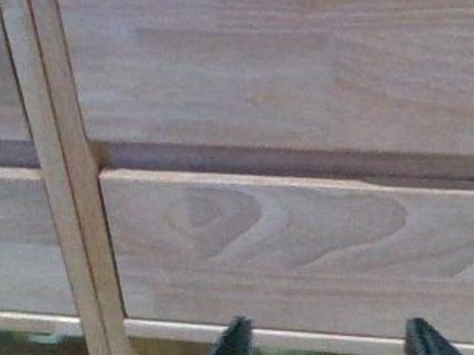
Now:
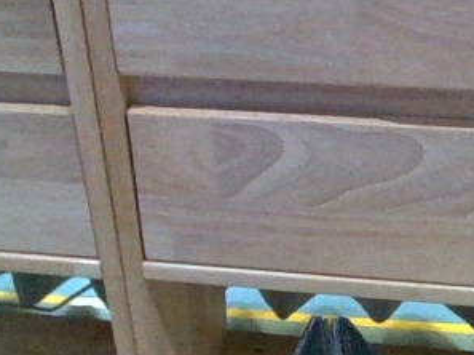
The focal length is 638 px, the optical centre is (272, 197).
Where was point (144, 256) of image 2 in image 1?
[125, 314]
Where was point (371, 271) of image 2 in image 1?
[357, 328]
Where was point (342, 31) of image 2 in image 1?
[316, 97]
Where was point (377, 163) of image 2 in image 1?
[359, 226]
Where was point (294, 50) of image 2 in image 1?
[267, 116]
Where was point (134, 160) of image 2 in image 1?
[109, 223]
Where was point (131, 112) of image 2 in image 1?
[103, 176]
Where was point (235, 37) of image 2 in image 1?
[205, 104]
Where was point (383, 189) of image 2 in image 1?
[366, 250]
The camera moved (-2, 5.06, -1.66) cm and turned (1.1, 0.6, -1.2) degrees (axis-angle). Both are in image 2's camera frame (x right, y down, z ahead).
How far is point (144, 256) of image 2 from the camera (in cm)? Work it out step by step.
Same point in image 1: (125, 314)
Lens distortion: small
Corrected for the turn = (125, 314) rotated by (-1.1, -0.6, 1.2) degrees = (115, 324)
Shift in y = 324 - 256 = 68 px
Pixels from centre = 324 - 197 = 127 px
Depth = (focal length · move down - pixels from centre · move ahead) / shift = (638 · 5.06 - 127 · (-1.66)) / 68 = (3228.28 - (-210.82)) / 68 = 3439.1 / 68 = 50.6 cm
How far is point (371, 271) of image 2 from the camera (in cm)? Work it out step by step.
Same point in image 1: (357, 328)
Lens distortion: small
Corrected for the turn = (357, 328) rotated by (-1.1, -0.6, 1.2) degrees = (348, 342)
Shift in y = 342 - 271 = 71 px
Pixels from centre = 342 - 197 = 145 px
Depth = (focal length · move down - pixels from centre · move ahead) / shift = (638 · 5.06 - 145 · (-1.66)) / 71 = (3228.28 - (-240.7)) / 71 = 3468.98 / 71 = 48.9 cm
